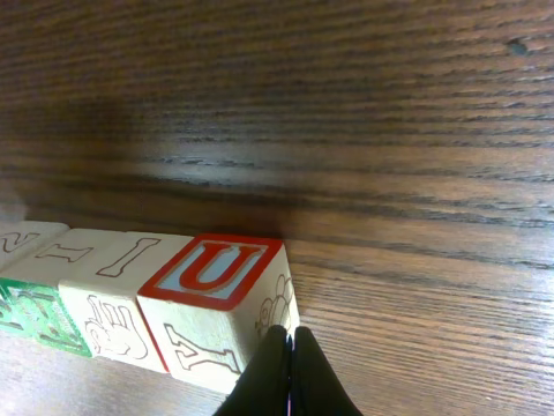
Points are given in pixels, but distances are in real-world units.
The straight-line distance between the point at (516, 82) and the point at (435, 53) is 0.016 meters.
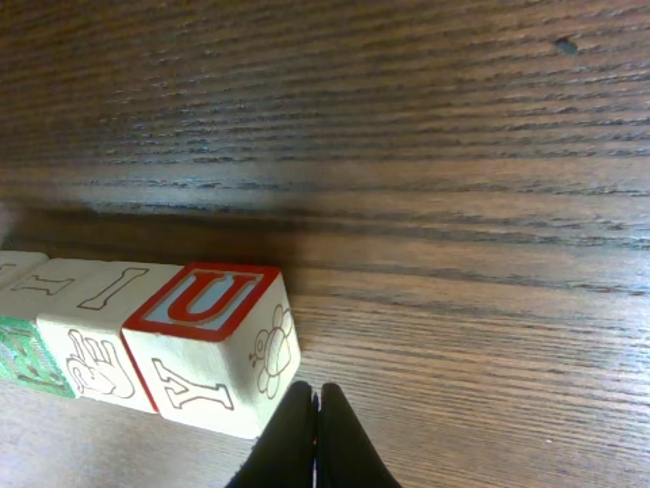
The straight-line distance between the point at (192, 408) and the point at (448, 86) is 0.090 meters.
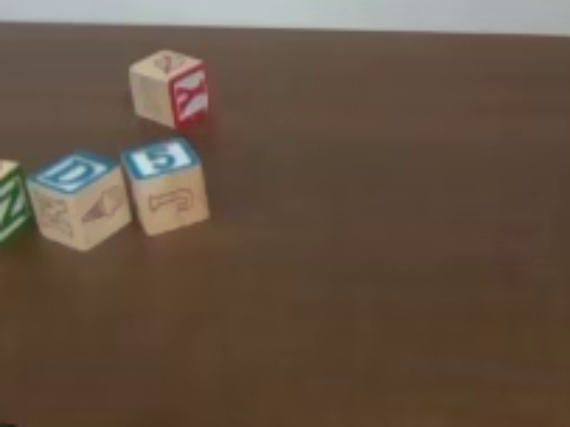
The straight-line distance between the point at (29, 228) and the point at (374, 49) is 0.253 meters.
